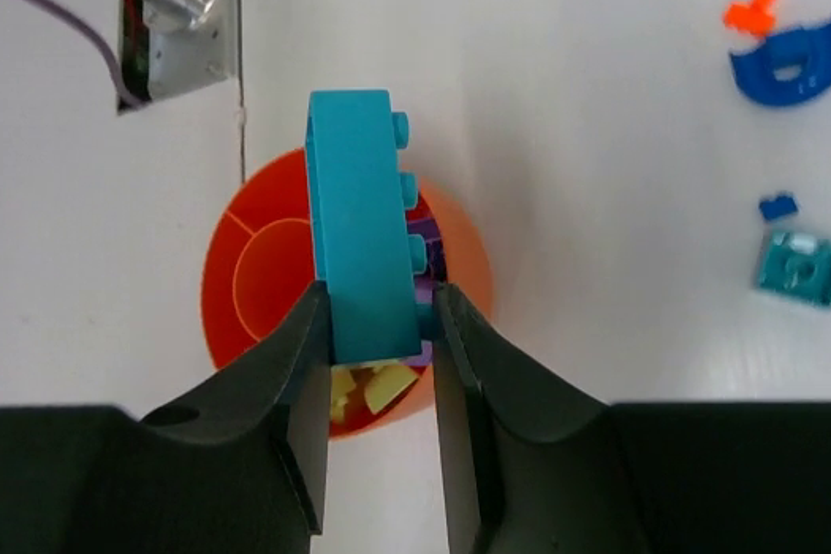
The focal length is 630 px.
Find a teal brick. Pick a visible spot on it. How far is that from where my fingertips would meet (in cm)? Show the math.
Where the fingertips would meet: at (382, 299), depth ≈ 14.9 cm
Teal brick: at (360, 219), depth ≈ 13.9 cm
Forward = object depth − fingertip depth = 13.9 − 14.9 = -1.0 cm
Right of the fingertips ≈ -0.5 cm
Down from the fingertips ≈ -1.9 cm
Distance = √(forward² + right² + down²) = √((-1.0)² + (-0.5)² + (-1.9)²) = 2.2 cm
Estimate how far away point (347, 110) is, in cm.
14.5
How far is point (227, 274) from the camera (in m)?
0.357
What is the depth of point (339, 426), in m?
0.302
